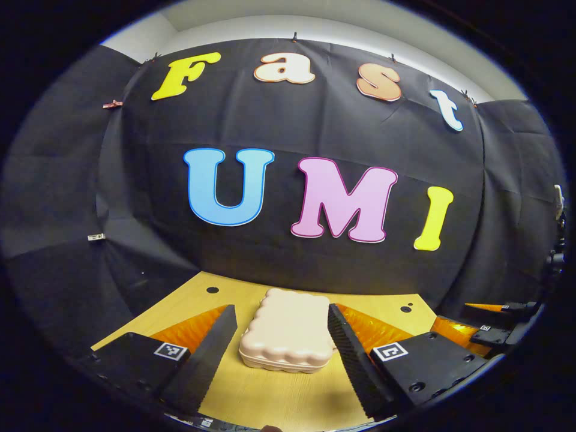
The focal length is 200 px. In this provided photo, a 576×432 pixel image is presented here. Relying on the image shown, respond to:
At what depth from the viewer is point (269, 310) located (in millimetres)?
476

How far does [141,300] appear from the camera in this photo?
64.3 centimetres

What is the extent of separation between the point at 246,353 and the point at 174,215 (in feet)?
2.174

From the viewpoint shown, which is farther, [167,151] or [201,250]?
[201,250]

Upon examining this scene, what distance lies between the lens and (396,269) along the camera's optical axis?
0.715 metres

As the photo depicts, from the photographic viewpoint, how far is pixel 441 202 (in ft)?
2.056

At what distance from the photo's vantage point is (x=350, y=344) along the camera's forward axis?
0.276ft

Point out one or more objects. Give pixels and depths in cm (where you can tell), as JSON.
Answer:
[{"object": "small pale pink suitcase", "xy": [287, 336], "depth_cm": 37.2}, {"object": "wooden table", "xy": [272, 396]}]

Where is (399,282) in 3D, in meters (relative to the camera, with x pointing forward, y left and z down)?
(0.738, -0.514, 0.347)

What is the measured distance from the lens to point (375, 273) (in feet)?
2.399

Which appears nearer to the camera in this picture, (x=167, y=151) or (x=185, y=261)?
(x=167, y=151)

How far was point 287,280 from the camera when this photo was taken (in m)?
0.793

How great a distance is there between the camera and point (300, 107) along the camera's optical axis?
0.596 meters

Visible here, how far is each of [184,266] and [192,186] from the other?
471 millimetres

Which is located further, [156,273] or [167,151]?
[156,273]

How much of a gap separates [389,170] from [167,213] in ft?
3.024

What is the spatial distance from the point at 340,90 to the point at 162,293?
1297mm

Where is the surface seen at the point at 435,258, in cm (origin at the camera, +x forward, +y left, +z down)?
(67.9, -68.3, 21.9)
